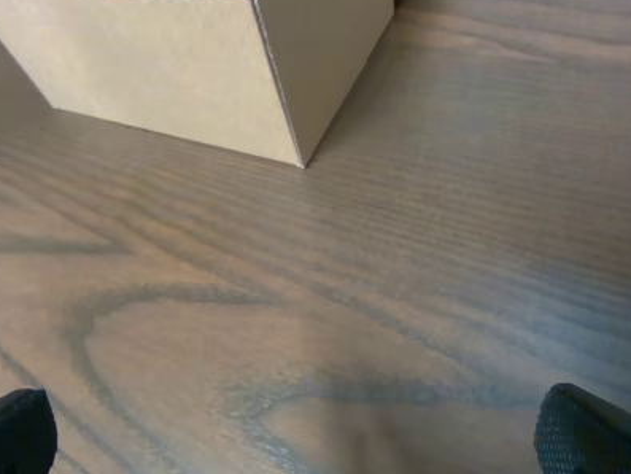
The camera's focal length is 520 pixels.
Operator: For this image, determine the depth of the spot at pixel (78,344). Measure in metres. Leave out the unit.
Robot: 0.231
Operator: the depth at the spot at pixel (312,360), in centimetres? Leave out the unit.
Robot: 20.9
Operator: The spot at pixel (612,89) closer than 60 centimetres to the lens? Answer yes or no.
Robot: yes
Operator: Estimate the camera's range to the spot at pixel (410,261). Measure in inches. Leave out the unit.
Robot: 8.9
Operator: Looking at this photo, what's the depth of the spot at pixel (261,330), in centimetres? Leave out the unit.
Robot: 22.0
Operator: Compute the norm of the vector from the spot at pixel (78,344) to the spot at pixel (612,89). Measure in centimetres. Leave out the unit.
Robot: 28.5
